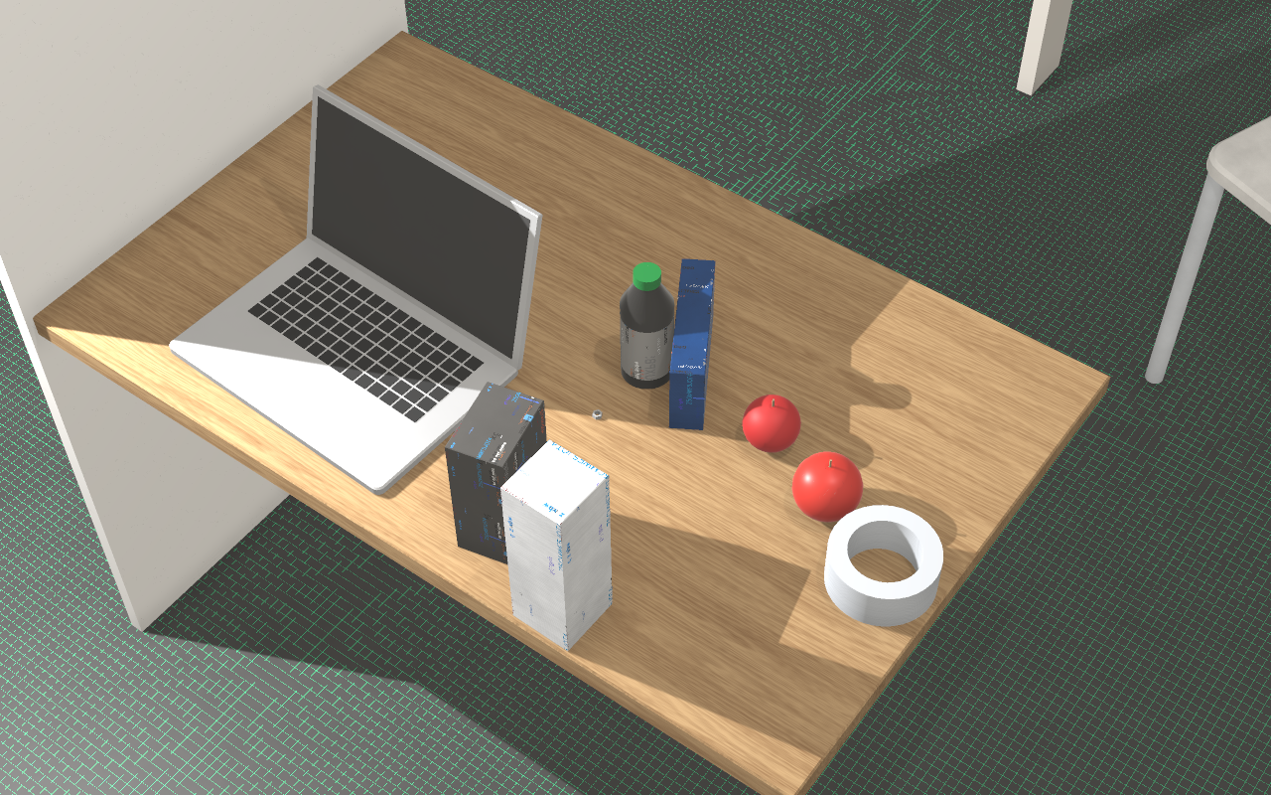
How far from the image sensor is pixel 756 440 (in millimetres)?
1952

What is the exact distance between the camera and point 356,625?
8.538ft

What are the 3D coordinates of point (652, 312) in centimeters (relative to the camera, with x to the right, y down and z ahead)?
(1.8, -9.0, 195.6)

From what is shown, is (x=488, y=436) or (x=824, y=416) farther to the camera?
(x=824, y=416)

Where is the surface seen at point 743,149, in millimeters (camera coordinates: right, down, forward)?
(190, -437, 3247)

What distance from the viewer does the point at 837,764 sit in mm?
2455

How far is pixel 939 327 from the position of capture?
6.887 ft

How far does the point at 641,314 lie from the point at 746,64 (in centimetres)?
154.9

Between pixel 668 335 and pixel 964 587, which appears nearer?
pixel 668 335

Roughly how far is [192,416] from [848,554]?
73.0 cm

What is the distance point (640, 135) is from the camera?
3272mm

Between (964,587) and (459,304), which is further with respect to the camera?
(964,587)

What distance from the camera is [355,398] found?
2018 mm

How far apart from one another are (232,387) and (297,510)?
0.730m

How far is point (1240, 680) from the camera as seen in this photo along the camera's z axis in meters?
2.537

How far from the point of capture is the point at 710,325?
6.607ft

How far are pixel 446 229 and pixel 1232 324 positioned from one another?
4.951 feet
